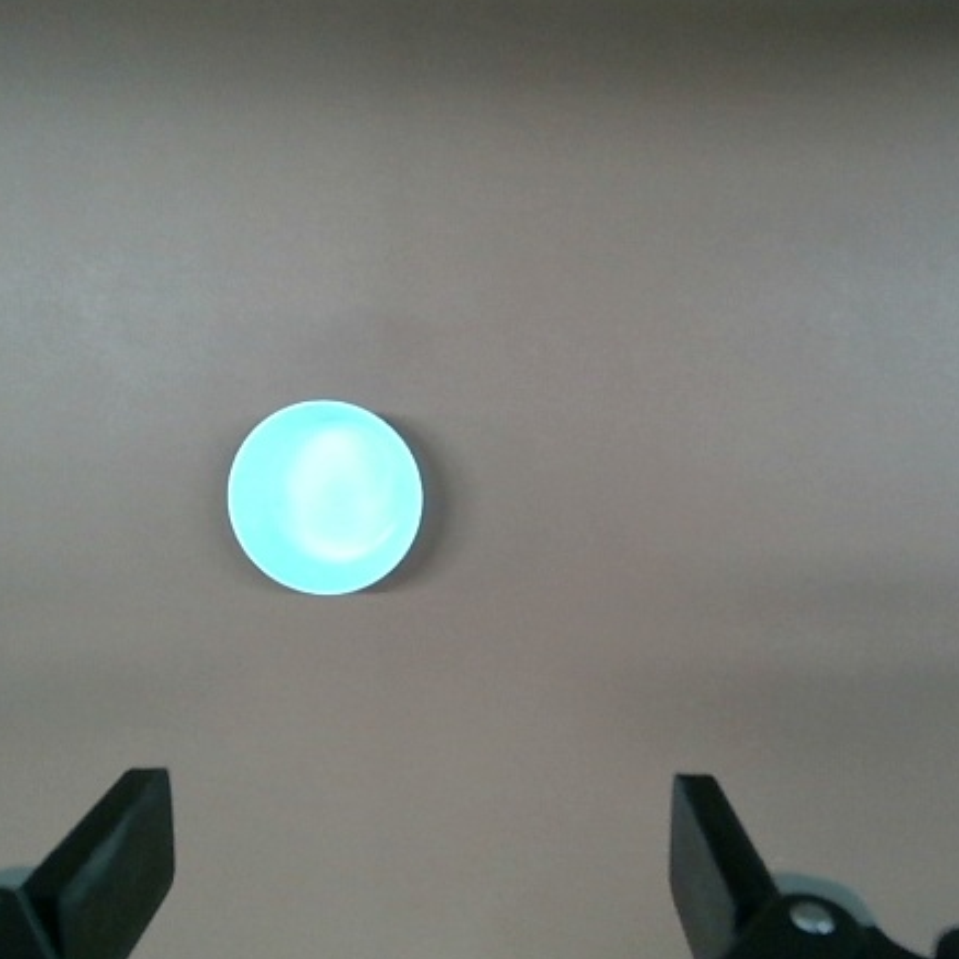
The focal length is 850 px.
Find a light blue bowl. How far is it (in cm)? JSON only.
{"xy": [321, 481], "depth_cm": 55.2}
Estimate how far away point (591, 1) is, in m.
0.534
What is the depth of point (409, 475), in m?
0.534
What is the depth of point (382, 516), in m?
0.551
